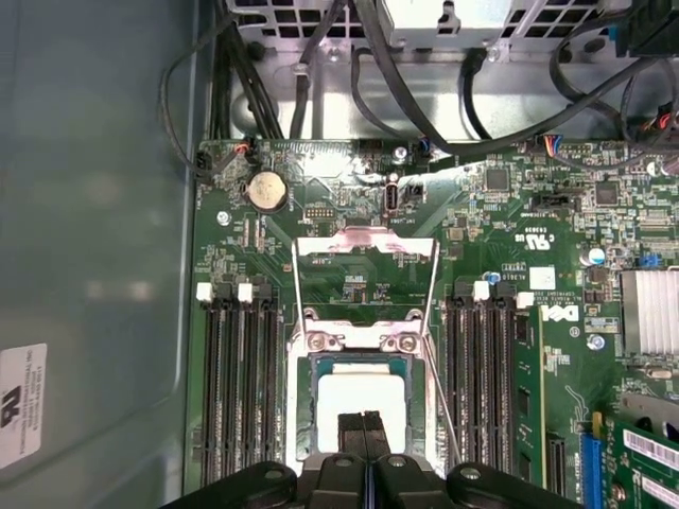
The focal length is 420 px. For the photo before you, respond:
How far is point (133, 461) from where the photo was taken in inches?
6.69

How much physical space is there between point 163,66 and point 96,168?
78mm

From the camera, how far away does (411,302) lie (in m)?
0.220

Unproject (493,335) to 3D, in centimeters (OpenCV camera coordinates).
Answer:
(7.9, 3.9, 21.3)

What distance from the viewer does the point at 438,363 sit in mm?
215

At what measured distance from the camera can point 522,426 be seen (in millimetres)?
198

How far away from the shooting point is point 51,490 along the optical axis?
123 mm

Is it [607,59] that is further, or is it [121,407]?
[607,59]

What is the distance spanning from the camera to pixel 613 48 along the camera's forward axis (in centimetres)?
24.3

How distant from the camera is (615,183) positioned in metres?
0.223

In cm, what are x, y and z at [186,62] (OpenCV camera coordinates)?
(-7.9, -10.2, 21.7)

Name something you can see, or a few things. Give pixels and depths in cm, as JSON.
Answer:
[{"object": "green motherboard", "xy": [509, 212], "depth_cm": 22.3}, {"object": "cpu cover", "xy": [364, 238], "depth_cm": 22.3}]

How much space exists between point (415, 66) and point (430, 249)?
0.112m

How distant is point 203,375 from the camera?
0.220m

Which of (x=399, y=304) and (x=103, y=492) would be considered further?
(x=399, y=304)

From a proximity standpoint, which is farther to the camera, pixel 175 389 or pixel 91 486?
pixel 175 389

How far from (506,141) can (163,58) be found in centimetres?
17.4

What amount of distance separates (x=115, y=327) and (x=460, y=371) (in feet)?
0.524
